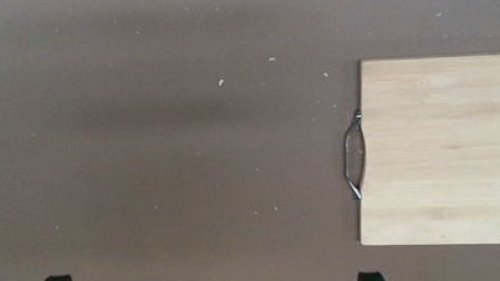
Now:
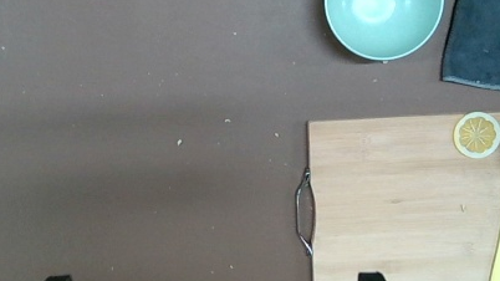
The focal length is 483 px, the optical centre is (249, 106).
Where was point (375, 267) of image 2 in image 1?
[426, 214]
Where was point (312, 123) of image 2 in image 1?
[365, 63]
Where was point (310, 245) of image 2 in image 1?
[358, 189]
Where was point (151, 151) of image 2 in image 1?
[191, 91]
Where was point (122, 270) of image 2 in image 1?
[166, 209]
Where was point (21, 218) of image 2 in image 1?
[64, 157]
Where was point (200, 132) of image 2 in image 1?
[243, 72]
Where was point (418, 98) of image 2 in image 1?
[488, 35]
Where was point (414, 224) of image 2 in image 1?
[473, 171]
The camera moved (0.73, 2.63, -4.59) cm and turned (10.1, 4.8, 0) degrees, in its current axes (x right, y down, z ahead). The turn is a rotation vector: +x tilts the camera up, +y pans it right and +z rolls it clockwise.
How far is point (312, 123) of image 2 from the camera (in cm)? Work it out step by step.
Same point in image 1: (365, 63)
Lens distortion: small
Corrected for the turn = (365, 63) rotated by (-10.1, -4.8, 0) degrees = (323, 148)
Shift in y = 148 - 123 = 25 px
Pixels from centre = 148 - 106 = 42 px
Depth = (focal length × move down - pixels from centre × move ahead) / shift = (483 × 2.63 - 42 × (-4.59)) / 25 = (1270.29 - (-192.78)) / 25 = 1463.07 / 25 = 58.5 cm
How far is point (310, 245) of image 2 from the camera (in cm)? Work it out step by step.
Same point in image 1: (358, 189)
Lens distortion: small
Corrected for the turn = (358, 189) rotated by (-10.1, -4.8, 0) degrees = (320, 278)
Shift in y = 278 - 245 = 33 px
Pixels from centre = 278 - 106 = 172 px
Depth = (focal length × move down - pixels from centre × move ahead) / shift = (483 × 2.63 - 172 × (-4.59)) / 33 = (1270.29 - (-789.48)) / 33 = 2059.77 / 33 = 62.4 cm
